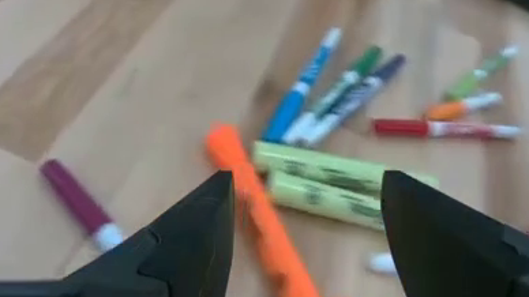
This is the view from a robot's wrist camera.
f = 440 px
Query: Which one, the red marker at 420,128 or the pink marker at 71,194, is not the rightmost of the two?
Result: The pink marker.
Query: If this picture were projected onto a screen, which side would the pink marker at 71,194 be on for the audience in front: right or left?
Result: Left.
Query: Considering only the pink marker at 71,194 and the red marker at 420,128, is the pink marker at 71,194 in the background or the foreground?
Result: The foreground.
